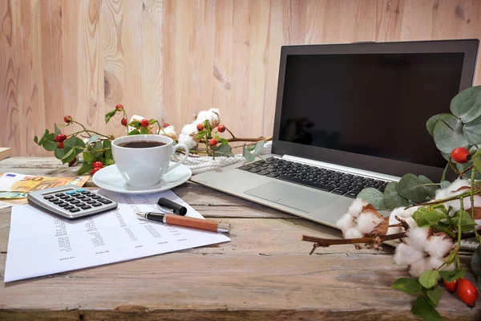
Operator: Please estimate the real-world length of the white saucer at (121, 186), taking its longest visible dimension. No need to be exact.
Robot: Roughly 6 inches.
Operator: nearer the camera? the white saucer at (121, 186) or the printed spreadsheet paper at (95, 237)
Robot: The printed spreadsheet paper.
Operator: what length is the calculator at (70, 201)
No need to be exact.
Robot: Roughly 5 inches.
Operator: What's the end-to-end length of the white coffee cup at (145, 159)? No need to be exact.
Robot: Roughly 4 inches.
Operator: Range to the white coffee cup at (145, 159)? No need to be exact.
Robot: Roughly 29 inches.
